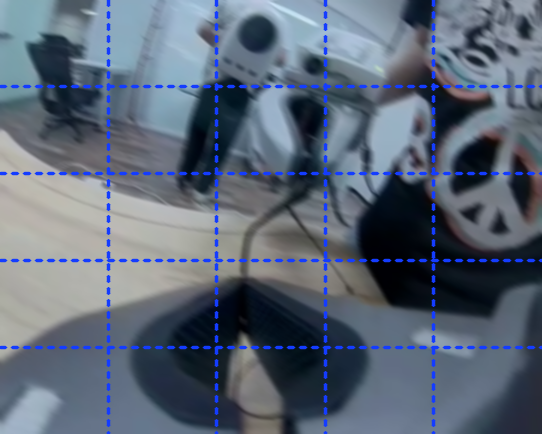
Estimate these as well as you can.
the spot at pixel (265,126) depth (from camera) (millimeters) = 122
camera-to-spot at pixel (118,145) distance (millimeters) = 1562
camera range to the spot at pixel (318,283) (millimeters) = 222
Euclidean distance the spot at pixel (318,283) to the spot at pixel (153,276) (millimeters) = 169
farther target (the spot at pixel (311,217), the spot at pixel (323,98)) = spot at pixel (311,217)
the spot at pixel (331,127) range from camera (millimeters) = 135
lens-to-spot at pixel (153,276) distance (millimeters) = 142
